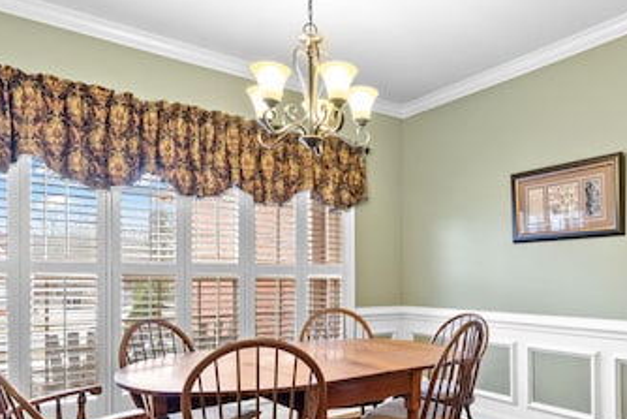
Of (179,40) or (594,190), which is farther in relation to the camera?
(179,40)

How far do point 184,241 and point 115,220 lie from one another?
44 centimetres

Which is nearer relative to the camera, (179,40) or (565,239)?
(565,239)

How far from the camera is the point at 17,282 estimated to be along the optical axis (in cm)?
336

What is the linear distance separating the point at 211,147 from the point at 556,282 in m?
2.58

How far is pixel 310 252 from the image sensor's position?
173 inches

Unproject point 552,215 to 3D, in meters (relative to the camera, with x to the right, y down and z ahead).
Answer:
(1.66, 0.04, 3.44)

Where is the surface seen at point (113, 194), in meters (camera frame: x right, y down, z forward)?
(-1.23, -0.07, 3.70)

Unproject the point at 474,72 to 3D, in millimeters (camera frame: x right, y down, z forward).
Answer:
(1272, -1056, 4105)

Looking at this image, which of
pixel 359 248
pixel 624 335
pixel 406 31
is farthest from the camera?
pixel 359 248

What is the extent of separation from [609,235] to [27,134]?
11.5 ft

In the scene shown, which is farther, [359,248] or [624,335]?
[359,248]

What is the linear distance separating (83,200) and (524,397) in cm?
320

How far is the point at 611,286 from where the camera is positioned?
3020 millimetres

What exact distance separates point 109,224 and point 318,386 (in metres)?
2.23

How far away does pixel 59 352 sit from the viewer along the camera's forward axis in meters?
3.40

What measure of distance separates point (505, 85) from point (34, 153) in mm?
3123

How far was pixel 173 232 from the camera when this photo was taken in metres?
3.85

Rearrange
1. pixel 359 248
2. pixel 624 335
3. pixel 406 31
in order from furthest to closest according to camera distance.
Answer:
pixel 359 248, pixel 406 31, pixel 624 335

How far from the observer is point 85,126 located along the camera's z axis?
3.58 meters

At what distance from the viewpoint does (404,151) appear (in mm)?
4939

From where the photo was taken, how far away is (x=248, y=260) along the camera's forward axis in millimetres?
4096

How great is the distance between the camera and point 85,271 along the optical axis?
354 cm
